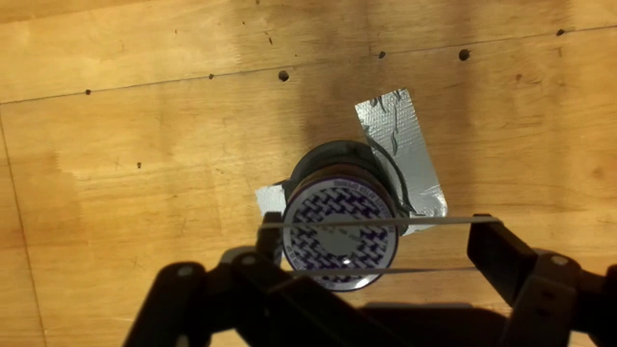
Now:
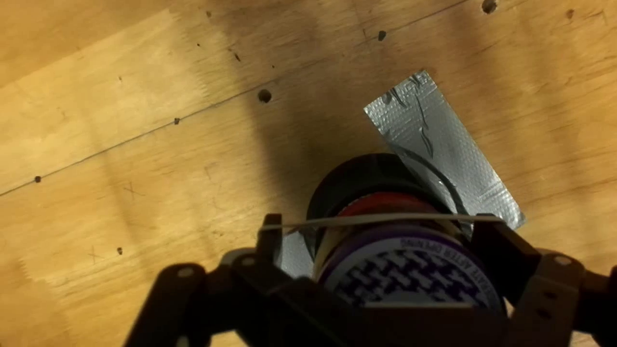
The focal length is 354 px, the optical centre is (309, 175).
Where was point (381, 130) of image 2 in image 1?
[363, 125]
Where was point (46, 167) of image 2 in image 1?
[97, 84]
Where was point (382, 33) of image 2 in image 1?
[383, 53]
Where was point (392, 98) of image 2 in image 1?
[377, 103]
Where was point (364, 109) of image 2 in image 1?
[355, 106]
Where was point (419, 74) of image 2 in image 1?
[401, 91]
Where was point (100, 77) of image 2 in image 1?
[159, 26]
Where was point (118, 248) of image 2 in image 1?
[138, 163]
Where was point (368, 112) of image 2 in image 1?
[357, 109]
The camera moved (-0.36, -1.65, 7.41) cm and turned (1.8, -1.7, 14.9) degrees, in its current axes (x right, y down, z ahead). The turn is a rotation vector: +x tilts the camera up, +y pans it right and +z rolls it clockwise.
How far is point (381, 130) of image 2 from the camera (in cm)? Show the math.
Same point in image 1: (363, 125)
Lens distortion: small
Without the rotation = (363, 125) rotated by (-1.8, 1.7, -14.9) degrees = (360, 122)
Shift in x = 360 − 381 = -21 px
Pixels from centre = 360 − 309 = 51 px
Depth = (focal length × move right − pixels from centre × move ahead) / shift = (354 × (-0.36) − 51 × 7.41) / (-21) = (-127.44 − 377.91) / (-21) = -505.35 / (-21) = 24.1 cm
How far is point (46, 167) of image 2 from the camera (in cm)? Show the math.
Same point in image 1: (97, 84)
Lens distortion: small
Without the rotation = (97, 84) rotated by (-1.8, 1.7, -14.9) degrees = (98, 152)
Shift in x = 98 − 46 = 52 px
Pixels from centre = 98 − 309 = -211 px
Depth = (focal length × move right − pixels from centre × move ahead) / shift = (354 × (-0.36) − (-211) × 7.41) / 52 = (-127.44 − (-1563.51)) / 52 = 1436.07 / 52 = 27.6 cm
